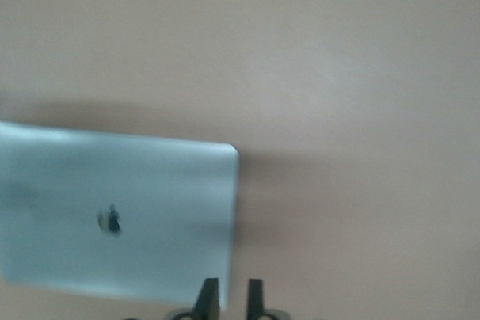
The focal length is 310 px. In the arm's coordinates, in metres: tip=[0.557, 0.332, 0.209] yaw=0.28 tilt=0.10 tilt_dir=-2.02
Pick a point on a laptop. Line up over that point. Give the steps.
Laptop: pixel (120, 216)
Going straight down, the gripper lands at: (256, 202)
Gap right in the image ≈ -0.166 m
Gap up in the image ≈ -0.015 m
Image right, in the arm's axes = (cos(yaw), sin(yaw)) = (cos(0.28), sin(0.28)) = (0.961, 0.276)
Image up, in the arm's axes = (-sin(yaw), cos(yaw)) = (-0.276, 0.961)
Move = gap right × image right + gap up × image up = -0.166 × (0.961, 0.276) + (-0.015) × (-0.276, 0.961) = (-0.155, -0.060) m
Target = tip + move = (0.557, 0.332) + (-0.155, -0.060) = (0.402, 0.272) m
Distance to move = √((-0.155)² + (-0.060)²) = 0.166 m
Lined up already (within 0.02 m)? 0.166 ≥ 0.02, so no
